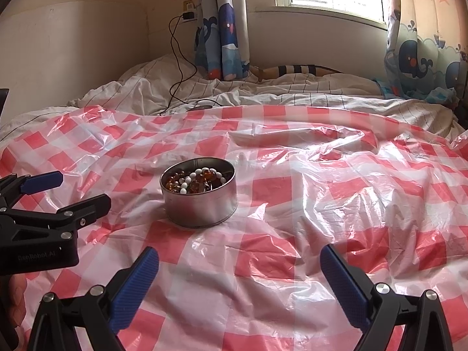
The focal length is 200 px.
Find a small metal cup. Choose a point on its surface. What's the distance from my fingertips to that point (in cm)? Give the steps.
Where the fingertips would meet: at (241, 248), depth: about 12.9 cm
Small metal cup: at (201, 210), depth: about 22.3 cm
Forward = object depth - fingertip depth = 22.3 - 12.9 = 9.4 cm
Right of the fingertips: about -4.4 cm
Down from the fingertips: about -1.7 cm
Total distance = sqrt(forward^2 + right^2 + down^2) = sqrt(9.4^2 + (-4.4)^2 + (-1.7)^2) = 10.5 cm
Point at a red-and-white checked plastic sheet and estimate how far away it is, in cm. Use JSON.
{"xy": [239, 312], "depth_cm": 14.8}
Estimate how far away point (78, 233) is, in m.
0.221
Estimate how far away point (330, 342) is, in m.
0.109
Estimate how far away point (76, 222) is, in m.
0.100
